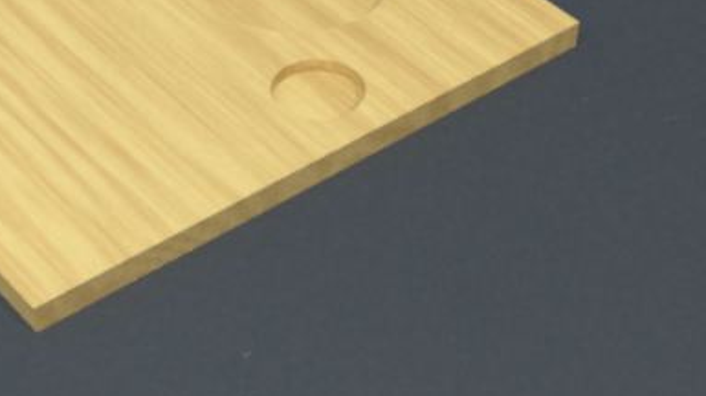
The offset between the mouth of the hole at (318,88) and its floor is 0.4 cm.
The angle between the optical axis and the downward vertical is 47°.
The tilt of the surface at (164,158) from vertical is 90°.
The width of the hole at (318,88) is 2.5 cm.
